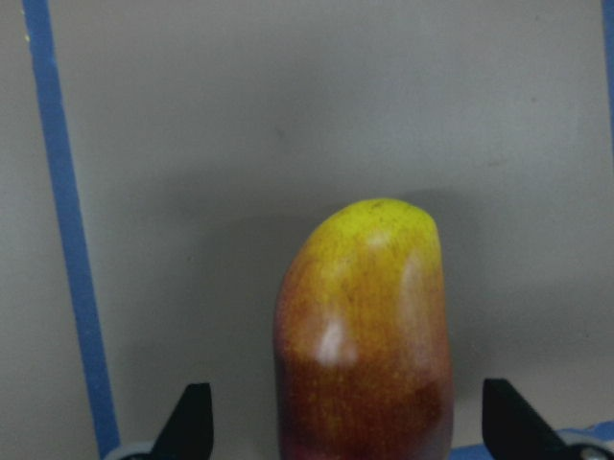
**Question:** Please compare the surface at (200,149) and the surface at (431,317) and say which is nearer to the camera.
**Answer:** The surface at (431,317)

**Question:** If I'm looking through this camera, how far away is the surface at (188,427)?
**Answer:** ~120 mm

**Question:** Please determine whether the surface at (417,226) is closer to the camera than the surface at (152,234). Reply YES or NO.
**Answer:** YES

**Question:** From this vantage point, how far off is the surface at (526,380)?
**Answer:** ~203 mm

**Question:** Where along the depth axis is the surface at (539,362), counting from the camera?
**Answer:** ~202 mm

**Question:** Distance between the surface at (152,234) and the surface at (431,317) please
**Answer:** ~118 mm

